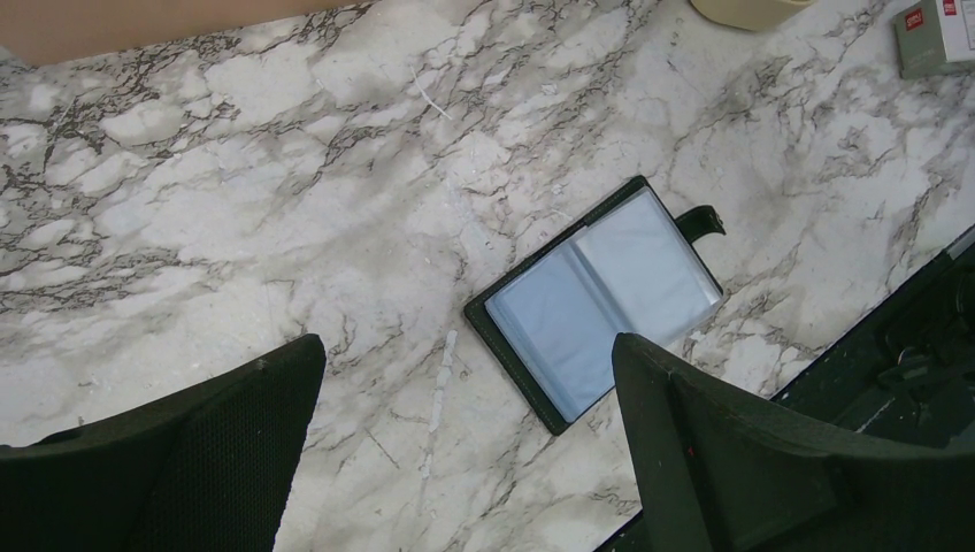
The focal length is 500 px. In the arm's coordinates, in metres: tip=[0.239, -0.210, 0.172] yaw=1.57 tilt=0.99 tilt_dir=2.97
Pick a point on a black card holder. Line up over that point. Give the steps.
Black card holder: pixel (699, 223)
Going straight down, the gripper lands at: (412, 335)
Gap right in the image: about 0.198 m
Gap up in the image: about 0.077 m
Image right, in the arm's axes = (cos(yaw), sin(yaw)) = (cos(1.57), sin(1.57)) = (0.001, 1.000)
Image up, in the arm's axes = (-sin(yaw), cos(yaw)) = (-1.000, 0.001)
Move = gap right * image right + gap up * image up = 0.198 * (0.001, 1.000) + 0.077 * (-1.000, 0.001) = (-0.077, 0.198) m
Target = tip + move = (0.239, -0.210) + (-0.077, 0.198) = (0.162, -0.012) m
Length of the move = sqrt((-0.077)^2 + 0.198^2) = 0.212 m
Lined up to begin with (within 0.02 m)? 0.212 >= 0.02, so no
